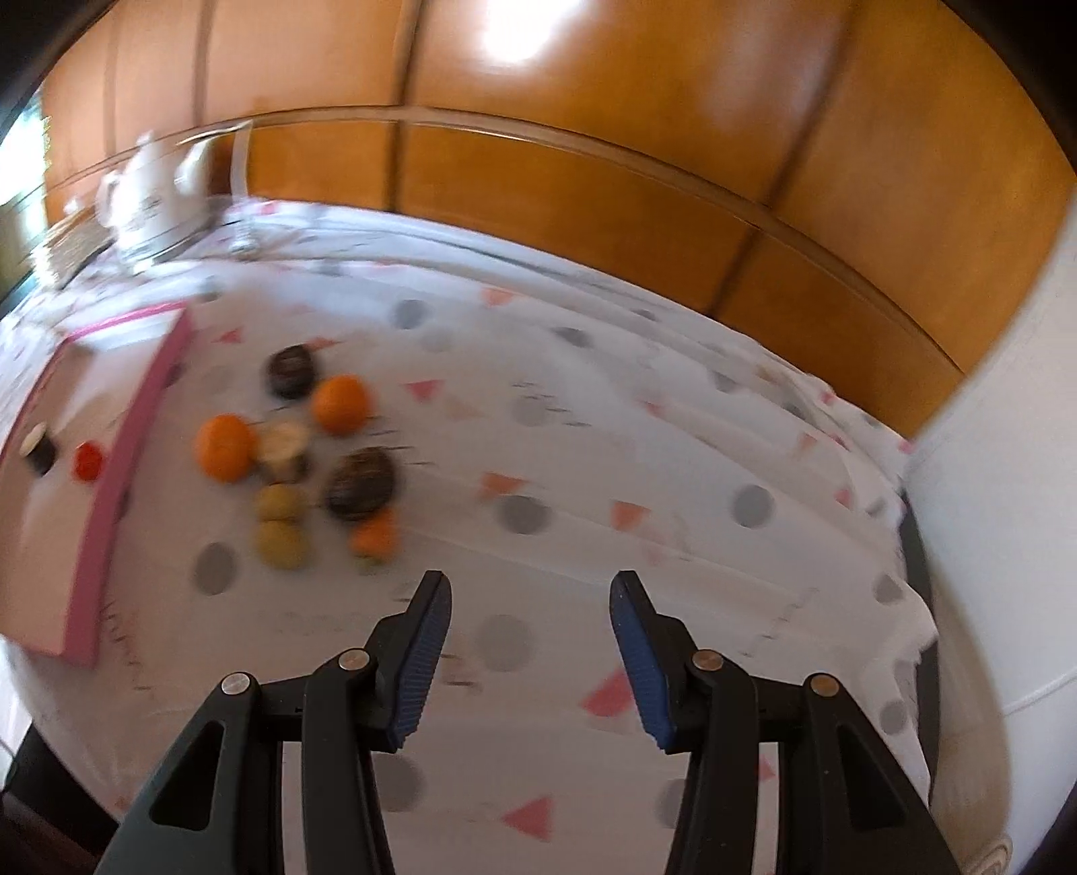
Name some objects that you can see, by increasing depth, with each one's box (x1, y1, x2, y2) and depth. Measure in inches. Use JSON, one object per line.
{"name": "orange fruit", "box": [195, 414, 257, 483], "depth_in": 7.4}
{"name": "orange fruit", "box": [349, 508, 398, 565], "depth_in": 7.8}
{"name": "orange fruit", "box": [311, 375, 372, 436], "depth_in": 9.0}

